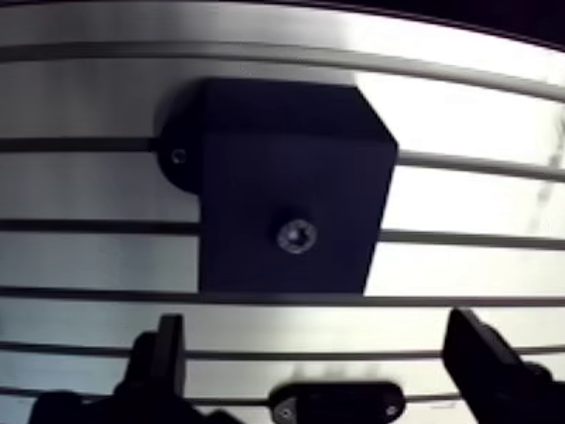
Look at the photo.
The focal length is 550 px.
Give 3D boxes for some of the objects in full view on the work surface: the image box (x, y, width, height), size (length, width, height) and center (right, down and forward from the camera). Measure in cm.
- black plastic bracket: [157, 79, 241, 215]; [9.2, 7.3, 7.8]; [-0.9, -1.5, 23.9] cm

